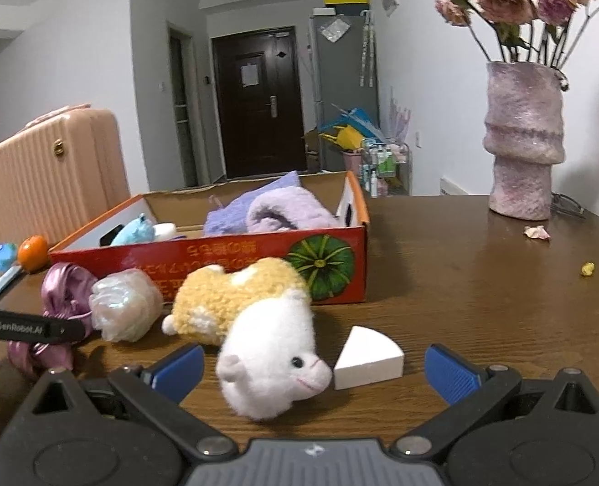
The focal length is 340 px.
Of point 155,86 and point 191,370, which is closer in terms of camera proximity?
point 191,370

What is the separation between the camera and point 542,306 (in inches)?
9.44

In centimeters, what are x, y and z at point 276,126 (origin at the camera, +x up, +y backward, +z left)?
(163.9, -457.0, 32.6)

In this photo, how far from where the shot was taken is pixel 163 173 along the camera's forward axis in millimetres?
2965

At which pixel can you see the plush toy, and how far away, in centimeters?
(265, 348), 17.4 centimeters

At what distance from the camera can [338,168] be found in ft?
9.70

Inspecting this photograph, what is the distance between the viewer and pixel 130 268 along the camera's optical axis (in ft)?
0.93

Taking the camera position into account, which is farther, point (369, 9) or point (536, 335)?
point (369, 9)

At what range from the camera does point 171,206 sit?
0.50m

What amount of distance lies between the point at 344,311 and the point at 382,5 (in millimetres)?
2583

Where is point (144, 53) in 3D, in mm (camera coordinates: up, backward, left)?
(1688, -2429, 1373)

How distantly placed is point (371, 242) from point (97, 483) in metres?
0.39

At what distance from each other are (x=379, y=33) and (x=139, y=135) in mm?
2095

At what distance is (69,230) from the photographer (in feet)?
1.59

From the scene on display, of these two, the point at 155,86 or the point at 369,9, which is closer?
the point at 369,9

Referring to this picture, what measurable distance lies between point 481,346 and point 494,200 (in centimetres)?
34.4

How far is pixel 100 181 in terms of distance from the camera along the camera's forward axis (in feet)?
1.61

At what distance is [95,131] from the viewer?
476 mm
